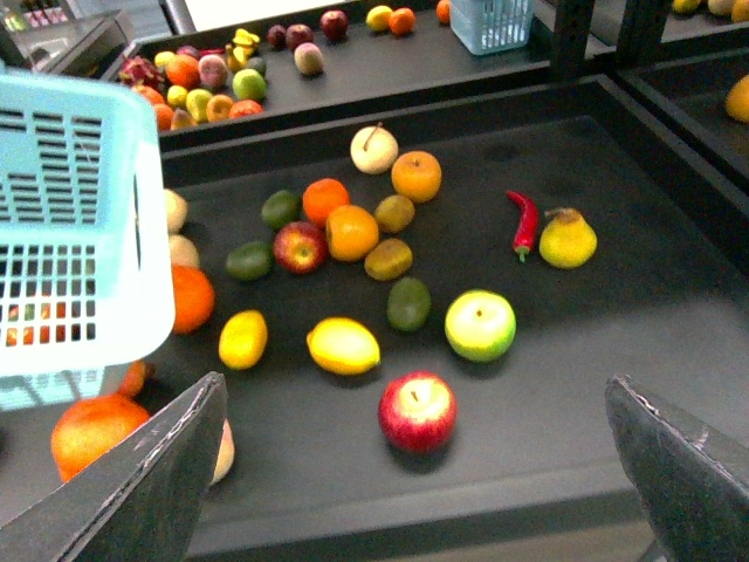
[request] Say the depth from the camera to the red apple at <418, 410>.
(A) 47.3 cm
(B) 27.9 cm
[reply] (A) 47.3 cm
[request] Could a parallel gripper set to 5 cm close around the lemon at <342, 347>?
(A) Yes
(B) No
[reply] (B) No
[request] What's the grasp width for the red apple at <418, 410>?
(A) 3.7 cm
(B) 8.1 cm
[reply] (B) 8.1 cm
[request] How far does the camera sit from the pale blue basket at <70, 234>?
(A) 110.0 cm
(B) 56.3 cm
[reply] (B) 56.3 cm
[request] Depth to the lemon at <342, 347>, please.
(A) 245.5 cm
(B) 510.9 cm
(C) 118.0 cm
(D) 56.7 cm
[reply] (D) 56.7 cm
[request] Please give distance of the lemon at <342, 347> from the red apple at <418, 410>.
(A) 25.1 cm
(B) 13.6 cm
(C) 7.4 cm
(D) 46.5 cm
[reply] (B) 13.6 cm
